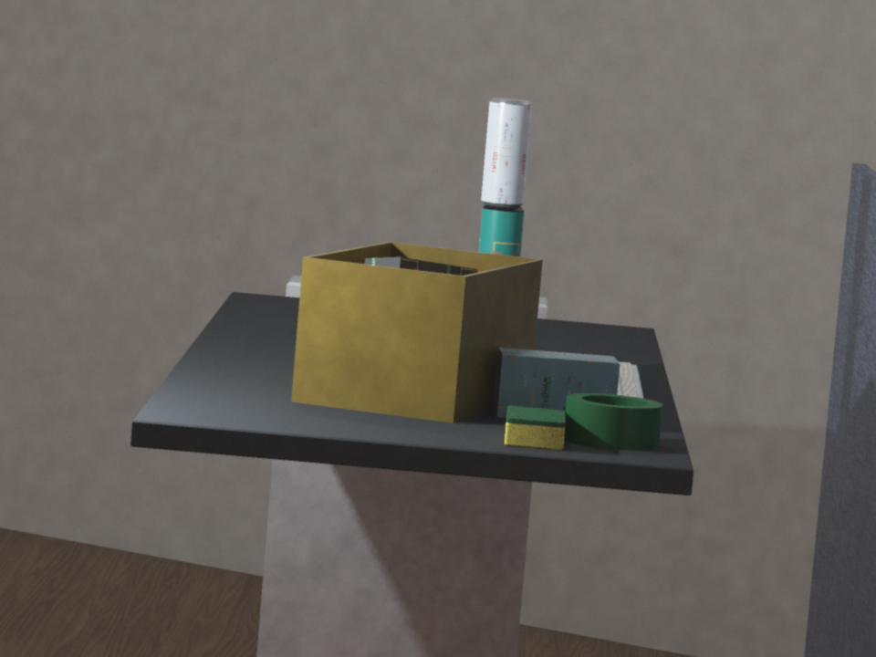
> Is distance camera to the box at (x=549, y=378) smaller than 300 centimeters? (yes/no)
No.
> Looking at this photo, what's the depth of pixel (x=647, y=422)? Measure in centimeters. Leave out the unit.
424
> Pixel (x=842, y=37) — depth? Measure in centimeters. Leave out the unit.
760
